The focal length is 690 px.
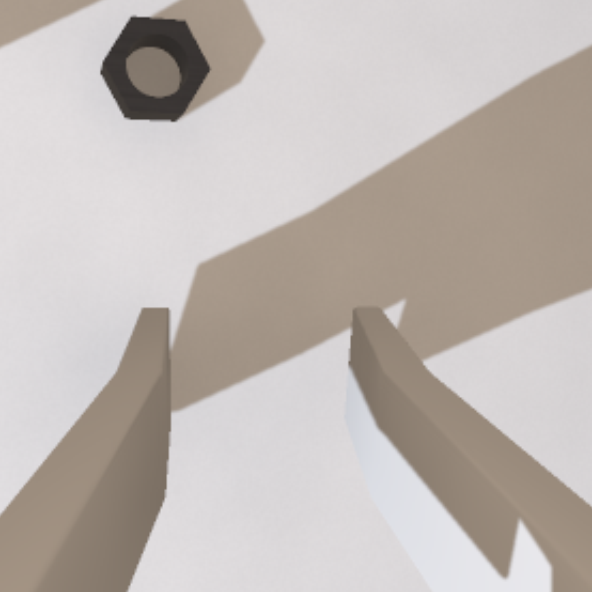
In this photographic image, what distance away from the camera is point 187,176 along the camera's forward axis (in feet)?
0.404

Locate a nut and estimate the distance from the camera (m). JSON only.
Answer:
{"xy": [169, 43], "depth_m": 0.115}

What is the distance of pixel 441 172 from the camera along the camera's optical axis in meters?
0.140

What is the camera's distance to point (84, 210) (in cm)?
11.8

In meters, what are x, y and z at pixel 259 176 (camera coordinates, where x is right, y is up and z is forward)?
(-0.007, 0.023, 0.128)

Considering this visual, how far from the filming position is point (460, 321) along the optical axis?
144mm

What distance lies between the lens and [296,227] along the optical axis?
131 mm

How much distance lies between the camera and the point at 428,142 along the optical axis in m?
0.139

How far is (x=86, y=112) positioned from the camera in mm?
116

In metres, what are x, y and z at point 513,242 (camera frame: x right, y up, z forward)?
(0.044, 0.012, 0.147)

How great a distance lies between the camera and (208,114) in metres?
0.123
